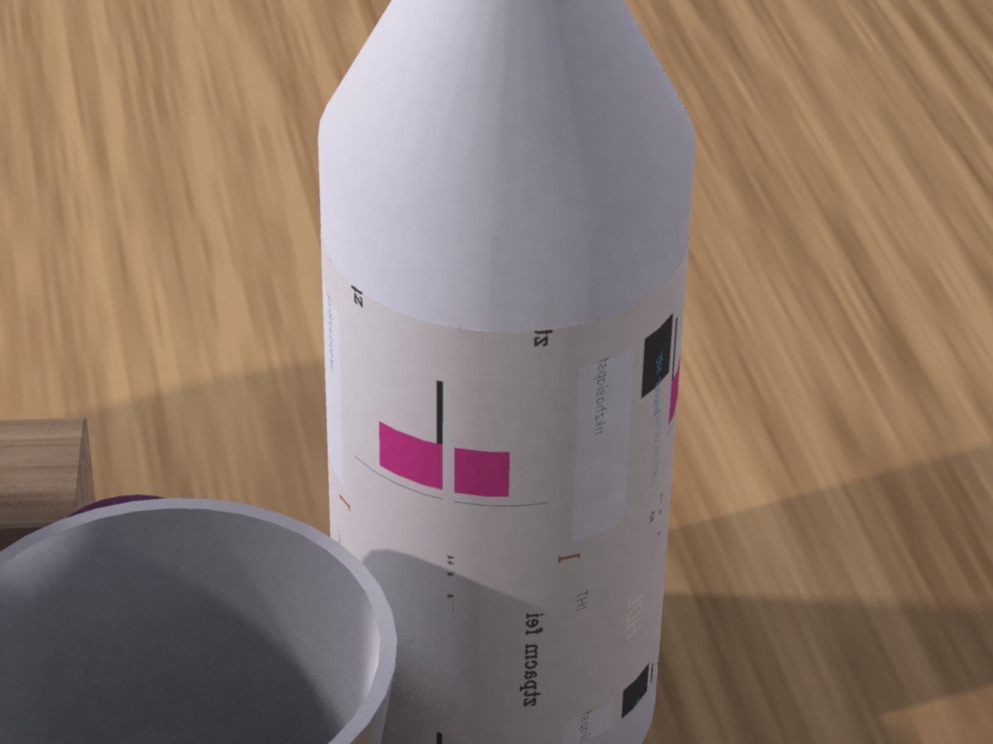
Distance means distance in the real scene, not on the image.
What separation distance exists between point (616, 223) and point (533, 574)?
7.9 cm

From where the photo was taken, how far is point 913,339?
66.5 cm

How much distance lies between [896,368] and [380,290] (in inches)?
9.09

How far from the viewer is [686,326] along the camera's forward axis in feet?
2.192

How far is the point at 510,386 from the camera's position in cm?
46.3

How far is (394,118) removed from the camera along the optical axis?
44.8 centimetres

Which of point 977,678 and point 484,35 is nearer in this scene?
point 484,35

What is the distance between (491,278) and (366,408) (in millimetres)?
46

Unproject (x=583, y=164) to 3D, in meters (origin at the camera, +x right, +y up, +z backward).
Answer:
(0.015, 0.036, -0.444)

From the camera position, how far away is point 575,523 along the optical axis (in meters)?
0.487

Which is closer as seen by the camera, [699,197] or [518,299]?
[518,299]

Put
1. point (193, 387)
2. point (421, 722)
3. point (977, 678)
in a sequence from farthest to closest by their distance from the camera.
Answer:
point (193, 387) → point (977, 678) → point (421, 722)

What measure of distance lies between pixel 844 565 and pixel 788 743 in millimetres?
61

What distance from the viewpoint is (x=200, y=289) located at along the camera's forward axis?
67.8 cm

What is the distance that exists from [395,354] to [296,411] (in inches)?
6.84

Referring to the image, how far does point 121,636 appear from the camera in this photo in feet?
1.595

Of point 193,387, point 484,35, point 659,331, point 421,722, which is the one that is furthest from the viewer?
point 193,387

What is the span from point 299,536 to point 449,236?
66 mm

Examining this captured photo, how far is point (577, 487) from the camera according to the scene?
1.579 ft

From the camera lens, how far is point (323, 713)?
48.2cm

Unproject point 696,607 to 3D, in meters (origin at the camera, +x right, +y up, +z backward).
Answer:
(0.046, -0.054, -0.581)

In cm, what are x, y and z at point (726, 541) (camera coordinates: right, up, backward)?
(5.4, -4.0, -59.9)

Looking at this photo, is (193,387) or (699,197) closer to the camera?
(193,387)
